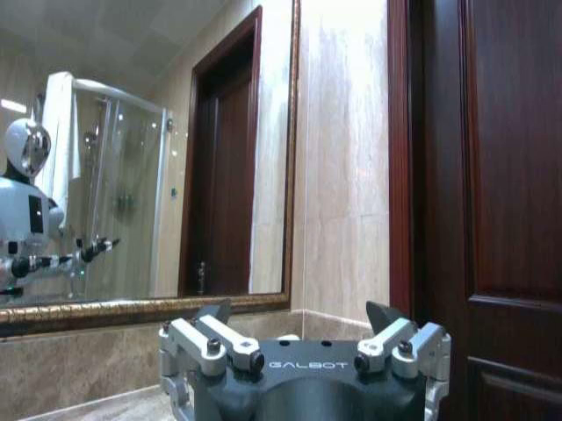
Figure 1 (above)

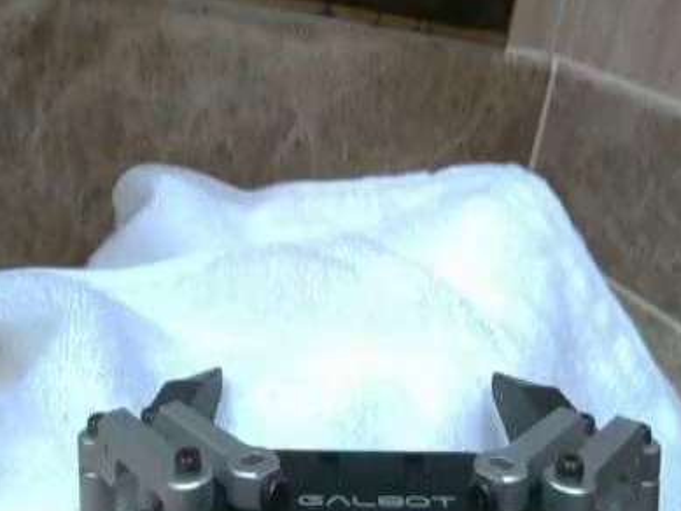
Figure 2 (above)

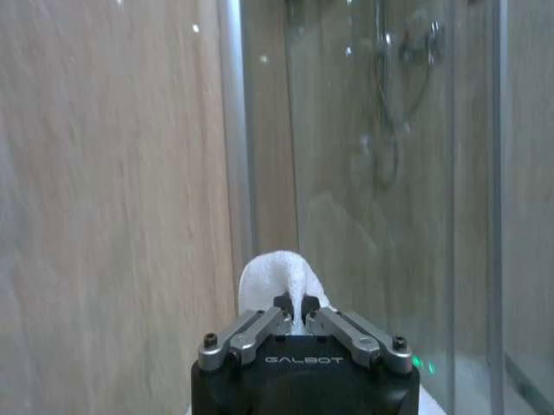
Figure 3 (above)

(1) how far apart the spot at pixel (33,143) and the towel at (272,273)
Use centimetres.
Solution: 17.3 centimeters.
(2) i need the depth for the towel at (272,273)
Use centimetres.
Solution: 21.4 centimeters.
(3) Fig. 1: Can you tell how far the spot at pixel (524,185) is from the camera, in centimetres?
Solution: 78.2 centimeters.
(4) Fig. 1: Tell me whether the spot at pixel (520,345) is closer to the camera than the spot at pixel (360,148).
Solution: Yes.
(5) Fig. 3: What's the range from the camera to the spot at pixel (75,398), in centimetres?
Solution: 21.0 centimeters.
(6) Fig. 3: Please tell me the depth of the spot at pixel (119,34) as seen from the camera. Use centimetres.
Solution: 25.8 centimeters.
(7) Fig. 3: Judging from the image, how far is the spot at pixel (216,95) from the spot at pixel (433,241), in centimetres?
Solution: 39.4 centimeters.
